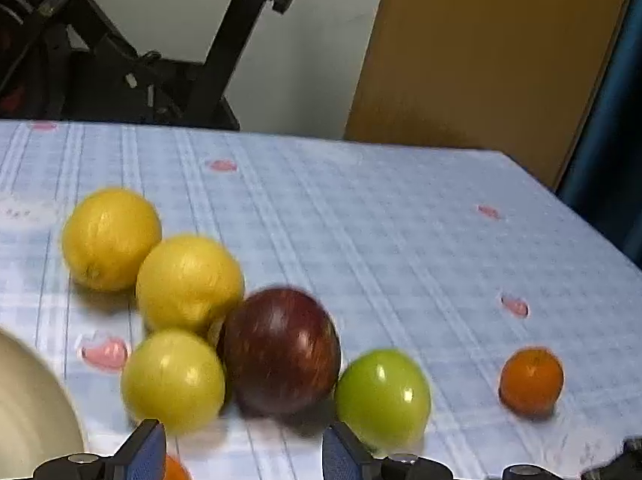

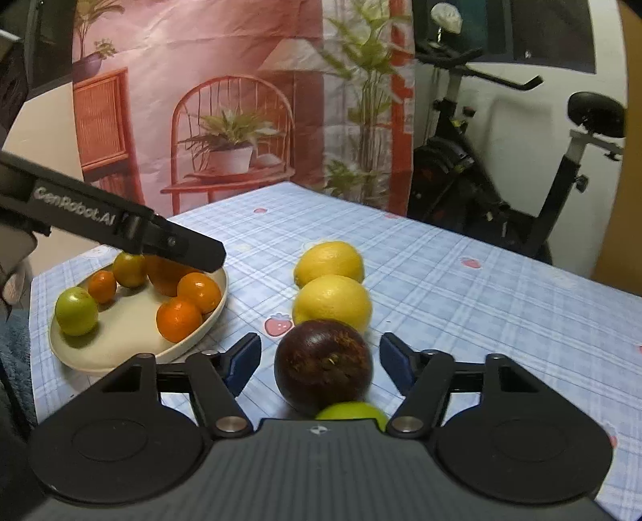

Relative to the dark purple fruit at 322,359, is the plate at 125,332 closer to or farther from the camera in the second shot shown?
farther
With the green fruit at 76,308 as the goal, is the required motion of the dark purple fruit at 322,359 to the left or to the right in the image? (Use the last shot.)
left
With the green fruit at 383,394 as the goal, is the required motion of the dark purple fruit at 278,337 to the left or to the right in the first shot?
right
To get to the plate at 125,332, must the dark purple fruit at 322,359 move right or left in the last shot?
left
